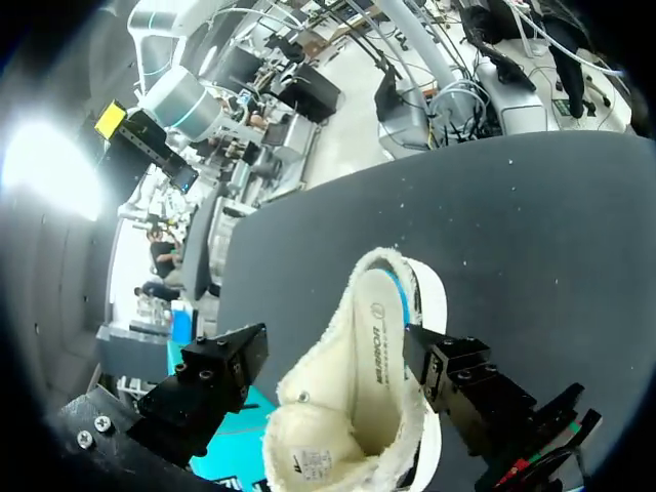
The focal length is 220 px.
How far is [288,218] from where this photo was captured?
1.244 ft

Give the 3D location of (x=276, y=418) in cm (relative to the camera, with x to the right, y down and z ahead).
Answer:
(-3.9, 11.1, 10.9)

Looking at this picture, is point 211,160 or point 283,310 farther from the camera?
point 211,160

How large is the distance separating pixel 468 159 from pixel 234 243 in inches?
23.23

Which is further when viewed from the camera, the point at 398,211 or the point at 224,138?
the point at 224,138

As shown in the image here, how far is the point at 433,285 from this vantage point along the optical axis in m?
0.151

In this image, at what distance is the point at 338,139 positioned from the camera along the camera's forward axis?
162.9 cm

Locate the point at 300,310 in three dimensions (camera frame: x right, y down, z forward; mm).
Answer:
(-47, 81, 295)

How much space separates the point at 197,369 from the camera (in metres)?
0.059

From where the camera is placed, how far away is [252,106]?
1.746 metres

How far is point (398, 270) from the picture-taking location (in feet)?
0.499

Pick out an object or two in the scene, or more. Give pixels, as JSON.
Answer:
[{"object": "white insole", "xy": [373, 342]}, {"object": "shoe", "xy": [354, 410]}]

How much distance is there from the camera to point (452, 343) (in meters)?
0.074

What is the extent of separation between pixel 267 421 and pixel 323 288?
8.82 inches

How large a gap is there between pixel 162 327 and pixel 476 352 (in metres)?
2.040

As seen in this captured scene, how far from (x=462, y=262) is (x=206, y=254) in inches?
47.90

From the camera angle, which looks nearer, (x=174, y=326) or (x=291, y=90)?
(x=174, y=326)

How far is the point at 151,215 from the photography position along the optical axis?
1001mm
